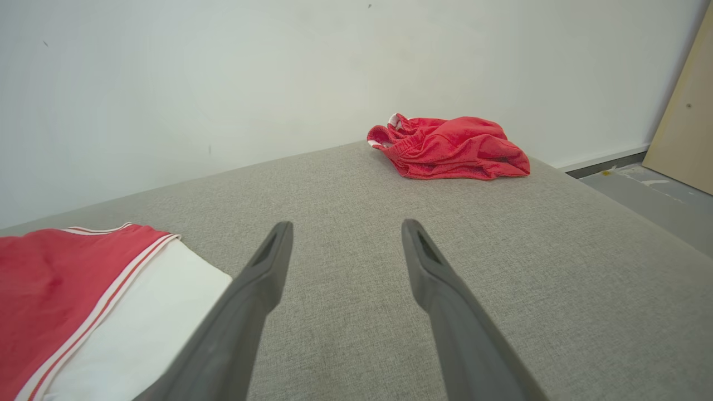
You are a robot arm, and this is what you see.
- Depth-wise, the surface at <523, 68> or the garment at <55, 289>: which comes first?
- The garment at <55, 289>, I think.
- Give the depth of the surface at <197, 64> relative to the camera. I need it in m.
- It's about 0.499 metres away.
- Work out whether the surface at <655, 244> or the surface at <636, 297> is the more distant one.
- The surface at <655, 244>.
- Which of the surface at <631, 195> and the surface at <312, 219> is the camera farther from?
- The surface at <631, 195> lies farther out.
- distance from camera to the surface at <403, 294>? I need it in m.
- The camera is 0.201 metres from the surface at <403, 294>.
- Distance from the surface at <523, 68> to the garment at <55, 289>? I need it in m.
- I'd say 0.887 metres.
